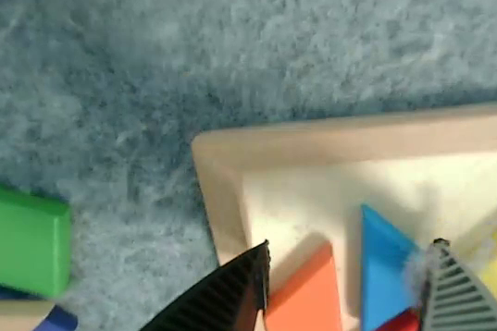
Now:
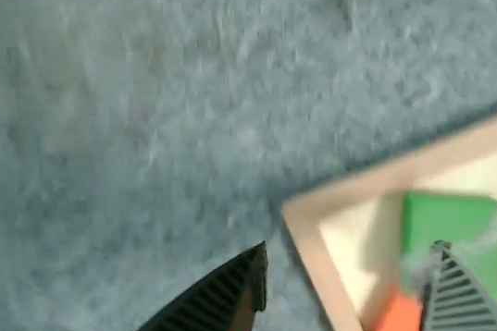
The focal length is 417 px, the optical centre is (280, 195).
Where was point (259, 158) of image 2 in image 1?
[177, 65]
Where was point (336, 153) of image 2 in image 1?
[283, 90]
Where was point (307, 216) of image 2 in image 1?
[222, 165]
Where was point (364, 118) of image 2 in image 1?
[332, 56]
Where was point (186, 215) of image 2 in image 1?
[62, 112]
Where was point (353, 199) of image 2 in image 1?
[285, 160]
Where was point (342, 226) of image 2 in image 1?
[265, 185]
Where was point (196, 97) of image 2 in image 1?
out of view
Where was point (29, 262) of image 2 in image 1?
out of view
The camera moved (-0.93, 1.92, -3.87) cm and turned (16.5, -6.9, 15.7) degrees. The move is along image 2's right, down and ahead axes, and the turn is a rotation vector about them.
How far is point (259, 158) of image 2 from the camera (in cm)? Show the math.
In image 1: (177, 65)
Lens distortion: small
Corrected for the turn = (177, 65) rotated by (-16.5, 6.9, -15.7) degrees = (218, 213)
Shift in y = 213 − 158 = 55 px
Pixels from centre = 213 − 195 = 18 px
Depth = (focal length × move down − pixels from centre × move ahead) / shift = (417 × 1.92 − 18 × (-3.87)) / 55 = (800.64 − (-69.66)) / 55 = 870.3 / 55 = 15.8 cm
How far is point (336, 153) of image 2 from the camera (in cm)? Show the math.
In image 1: (283, 90)
Lens distortion: small
Corrected for the turn = (283, 90) rotated by (-16.5, 6.9, -15.7) degrees = (321, 207)
Shift in y = 207 − 153 = 54 px
Pixels from centre = 207 − 195 = 12 px
Depth = (focal length × move down − pixels from centre × move ahead) / shift = (417 × 1.92 − 12 × (-3.87)) / 54 = (800.64 − (-46.44)) / 54 = 847.08 / 54 = 15.7 cm
